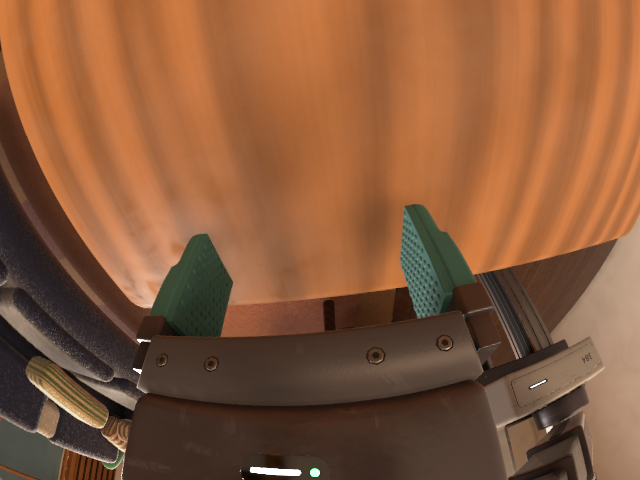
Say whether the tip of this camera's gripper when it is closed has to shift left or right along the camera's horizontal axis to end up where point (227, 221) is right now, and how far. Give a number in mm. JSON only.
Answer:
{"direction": "left", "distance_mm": 46}

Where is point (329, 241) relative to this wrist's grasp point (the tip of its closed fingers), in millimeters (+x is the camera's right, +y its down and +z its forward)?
(12, -3, 23)

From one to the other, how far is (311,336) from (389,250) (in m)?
0.11

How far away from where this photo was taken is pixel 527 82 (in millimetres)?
88

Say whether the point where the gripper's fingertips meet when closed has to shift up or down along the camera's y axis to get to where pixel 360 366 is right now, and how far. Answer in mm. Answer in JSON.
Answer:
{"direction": "down", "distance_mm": 26}

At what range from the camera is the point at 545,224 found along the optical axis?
0.490ft

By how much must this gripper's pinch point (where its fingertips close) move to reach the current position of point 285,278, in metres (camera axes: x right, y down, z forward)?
(-0.017, 0.022, 0.043)

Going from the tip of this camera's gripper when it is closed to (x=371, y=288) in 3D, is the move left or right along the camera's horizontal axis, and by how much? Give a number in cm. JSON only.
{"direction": "right", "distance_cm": 4.3}

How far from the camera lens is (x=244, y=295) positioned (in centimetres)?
18.6

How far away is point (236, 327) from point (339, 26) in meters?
1.83

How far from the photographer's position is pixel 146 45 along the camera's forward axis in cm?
7.7

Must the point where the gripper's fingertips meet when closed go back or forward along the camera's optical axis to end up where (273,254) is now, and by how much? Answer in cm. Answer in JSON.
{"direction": "forward", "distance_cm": 2.9}

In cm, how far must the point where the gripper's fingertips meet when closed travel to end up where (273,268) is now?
4.6

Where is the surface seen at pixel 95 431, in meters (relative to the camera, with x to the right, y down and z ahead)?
(-1.740, 1.484, 1.100)

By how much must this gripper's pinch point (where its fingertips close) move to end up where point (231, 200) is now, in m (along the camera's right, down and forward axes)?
(-0.041, -0.025, 0.003)

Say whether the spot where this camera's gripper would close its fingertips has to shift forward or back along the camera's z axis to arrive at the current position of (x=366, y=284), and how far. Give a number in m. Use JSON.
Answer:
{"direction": "forward", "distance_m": 0.050}

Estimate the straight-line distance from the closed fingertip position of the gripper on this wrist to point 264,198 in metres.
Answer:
0.04

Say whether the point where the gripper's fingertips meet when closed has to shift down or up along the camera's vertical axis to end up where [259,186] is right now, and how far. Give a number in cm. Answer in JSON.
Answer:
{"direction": "up", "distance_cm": 3.1}

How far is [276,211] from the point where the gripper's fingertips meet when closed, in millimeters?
27

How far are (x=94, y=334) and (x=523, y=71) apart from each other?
5.344ft
